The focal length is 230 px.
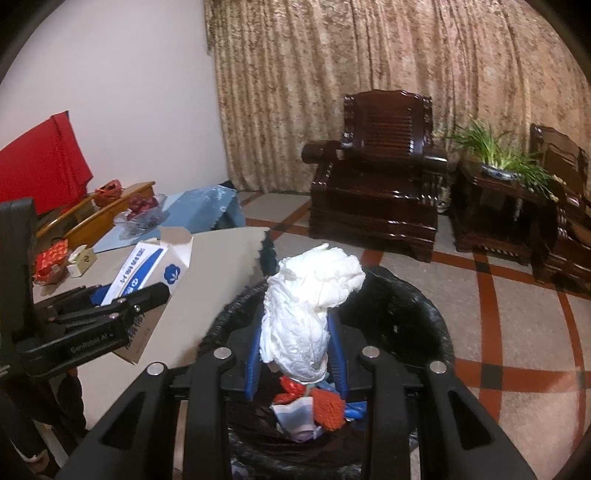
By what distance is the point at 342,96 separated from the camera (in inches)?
62.28

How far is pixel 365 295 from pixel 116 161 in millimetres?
2066

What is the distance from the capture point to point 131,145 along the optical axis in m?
1.434

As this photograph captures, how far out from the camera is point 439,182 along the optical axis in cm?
100.5

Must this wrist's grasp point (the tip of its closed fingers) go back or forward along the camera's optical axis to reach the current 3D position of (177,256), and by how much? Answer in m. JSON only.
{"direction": "forward", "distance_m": 0.048}

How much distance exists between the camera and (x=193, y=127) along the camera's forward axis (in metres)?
2.002

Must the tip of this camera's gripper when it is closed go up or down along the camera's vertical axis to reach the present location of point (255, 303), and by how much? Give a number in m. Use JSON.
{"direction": "down", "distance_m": 0.048}

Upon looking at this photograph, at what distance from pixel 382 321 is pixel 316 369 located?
280 millimetres

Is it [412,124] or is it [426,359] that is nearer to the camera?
[426,359]

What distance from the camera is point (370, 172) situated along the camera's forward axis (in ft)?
5.079

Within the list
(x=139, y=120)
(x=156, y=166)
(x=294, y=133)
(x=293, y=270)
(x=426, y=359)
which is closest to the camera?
(x=293, y=270)

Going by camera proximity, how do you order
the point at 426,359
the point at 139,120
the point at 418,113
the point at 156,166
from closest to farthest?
1. the point at 426,359
2. the point at 418,113
3. the point at 139,120
4. the point at 156,166

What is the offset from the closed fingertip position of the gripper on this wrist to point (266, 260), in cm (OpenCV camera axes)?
(-8.5, -1.3, 52.5)

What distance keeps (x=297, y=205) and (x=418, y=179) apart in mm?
1099

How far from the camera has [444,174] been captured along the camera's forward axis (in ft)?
2.907

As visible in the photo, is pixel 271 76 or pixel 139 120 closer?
pixel 139 120

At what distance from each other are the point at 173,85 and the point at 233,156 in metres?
1.168

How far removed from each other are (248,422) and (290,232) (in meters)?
1.479

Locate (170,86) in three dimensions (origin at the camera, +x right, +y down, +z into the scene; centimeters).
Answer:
(-125.5, -166.8, 156.4)

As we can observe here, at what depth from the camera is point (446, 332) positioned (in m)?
0.241

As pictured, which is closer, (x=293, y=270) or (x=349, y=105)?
(x=293, y=270)

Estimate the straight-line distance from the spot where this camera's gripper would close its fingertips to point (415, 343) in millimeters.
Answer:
255

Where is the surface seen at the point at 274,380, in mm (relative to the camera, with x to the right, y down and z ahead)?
(-40, 247, 387)

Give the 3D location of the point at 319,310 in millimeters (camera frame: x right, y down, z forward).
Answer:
(13, 31, 117)

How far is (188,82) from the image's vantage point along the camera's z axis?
173.5 cm

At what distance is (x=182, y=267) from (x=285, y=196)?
2236 millimetres

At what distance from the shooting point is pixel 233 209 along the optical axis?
1.207m
